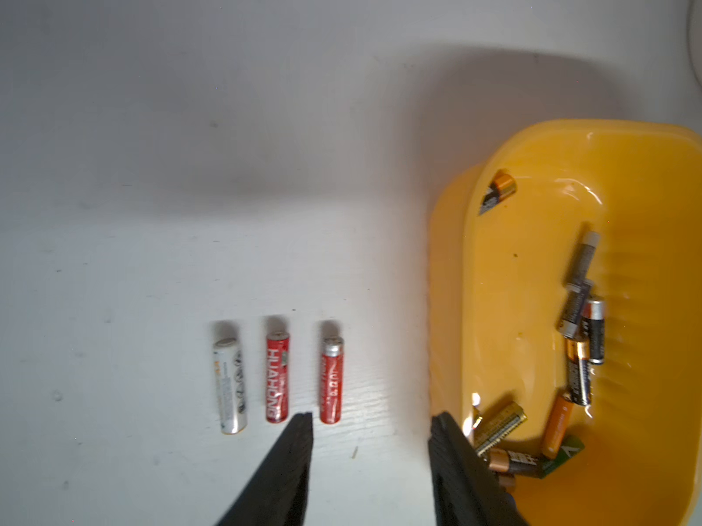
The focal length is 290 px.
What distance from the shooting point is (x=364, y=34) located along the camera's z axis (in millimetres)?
166

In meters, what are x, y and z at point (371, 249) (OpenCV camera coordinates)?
(0.013, -0.008, 0.182)

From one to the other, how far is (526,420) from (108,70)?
32.5 cm

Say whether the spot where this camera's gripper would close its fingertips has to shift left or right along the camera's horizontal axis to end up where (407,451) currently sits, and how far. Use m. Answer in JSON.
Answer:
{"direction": "right", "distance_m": 0.032}

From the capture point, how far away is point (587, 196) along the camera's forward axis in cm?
19.9

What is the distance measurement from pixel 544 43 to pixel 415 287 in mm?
173

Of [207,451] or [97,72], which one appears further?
[207,451]

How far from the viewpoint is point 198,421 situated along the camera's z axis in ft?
0.590

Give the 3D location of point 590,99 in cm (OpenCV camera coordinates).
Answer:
(16.8, -10.8, 19.2)

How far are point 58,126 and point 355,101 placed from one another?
14.6 centimetres

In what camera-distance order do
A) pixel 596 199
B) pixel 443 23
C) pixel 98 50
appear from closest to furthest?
1. pixel 98 50
2. pixel 443 23
3. pixel 596 199

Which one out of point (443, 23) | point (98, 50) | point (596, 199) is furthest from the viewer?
point (596, 199)

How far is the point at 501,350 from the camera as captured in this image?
20.3 centimetres

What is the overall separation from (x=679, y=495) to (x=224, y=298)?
0.300 m

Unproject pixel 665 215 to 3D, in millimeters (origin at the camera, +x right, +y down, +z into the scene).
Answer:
(196, -28, 167)

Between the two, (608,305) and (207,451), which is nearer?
(207,451)

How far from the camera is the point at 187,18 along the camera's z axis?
0.502 ft

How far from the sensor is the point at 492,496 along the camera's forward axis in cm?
6.1

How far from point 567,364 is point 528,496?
0.095 m

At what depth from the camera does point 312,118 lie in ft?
0.550

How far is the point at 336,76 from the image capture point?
0.166 metres

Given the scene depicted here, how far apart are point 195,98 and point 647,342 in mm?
309

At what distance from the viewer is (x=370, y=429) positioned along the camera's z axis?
0.648ft

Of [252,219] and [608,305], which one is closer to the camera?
[252,219]

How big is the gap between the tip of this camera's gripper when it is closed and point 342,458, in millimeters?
125

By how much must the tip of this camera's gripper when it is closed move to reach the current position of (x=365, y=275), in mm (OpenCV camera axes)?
(2, -42, 88)

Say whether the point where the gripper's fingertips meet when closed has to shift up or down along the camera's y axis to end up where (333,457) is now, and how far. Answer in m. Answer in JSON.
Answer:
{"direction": "down", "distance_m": 0.070}
